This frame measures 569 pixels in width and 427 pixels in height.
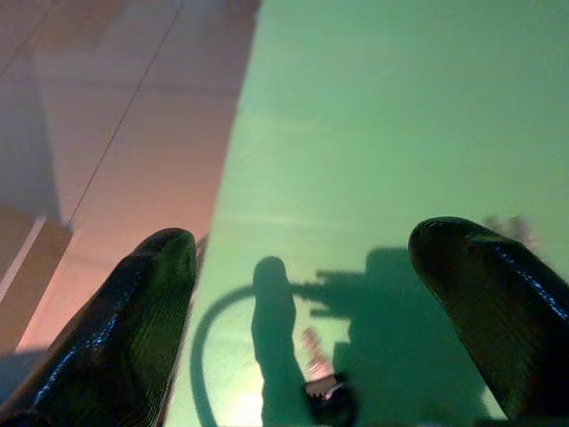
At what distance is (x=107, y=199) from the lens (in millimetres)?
865

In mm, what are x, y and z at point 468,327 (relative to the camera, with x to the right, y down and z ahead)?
(42, 26, 82)

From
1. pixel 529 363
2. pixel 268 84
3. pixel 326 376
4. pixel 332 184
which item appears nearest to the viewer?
pixel 529 363

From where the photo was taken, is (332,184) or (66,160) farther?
(66,160)

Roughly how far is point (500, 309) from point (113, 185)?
0.937 m

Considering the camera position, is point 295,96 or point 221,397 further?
point 295,96

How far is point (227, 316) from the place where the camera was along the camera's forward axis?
0.576ft

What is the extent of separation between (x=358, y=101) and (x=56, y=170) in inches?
37.51

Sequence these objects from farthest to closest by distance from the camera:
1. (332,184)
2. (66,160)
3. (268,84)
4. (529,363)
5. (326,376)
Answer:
(66,160)
(268,84)
(332,184)
(326,376)
(529,363)

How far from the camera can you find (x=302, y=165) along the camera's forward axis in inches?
8.04

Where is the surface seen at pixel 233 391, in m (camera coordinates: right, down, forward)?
(-0.024, 0.080, 0.162)

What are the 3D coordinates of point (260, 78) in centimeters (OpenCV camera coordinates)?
(-1.6, -8.9, 23.5)

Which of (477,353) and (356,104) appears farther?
(356,104)

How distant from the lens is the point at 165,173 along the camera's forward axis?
2.835ft

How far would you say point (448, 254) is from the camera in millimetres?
88

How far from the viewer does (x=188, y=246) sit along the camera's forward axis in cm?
9.5

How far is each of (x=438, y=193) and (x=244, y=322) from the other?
11.9 cm

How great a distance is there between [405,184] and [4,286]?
865 millimetres

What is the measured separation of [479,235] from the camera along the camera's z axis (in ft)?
0.265

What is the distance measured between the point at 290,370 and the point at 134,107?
970 millimetres

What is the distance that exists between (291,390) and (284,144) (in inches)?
5.12

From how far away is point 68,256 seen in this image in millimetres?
825

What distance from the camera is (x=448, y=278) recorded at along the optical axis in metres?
0.089
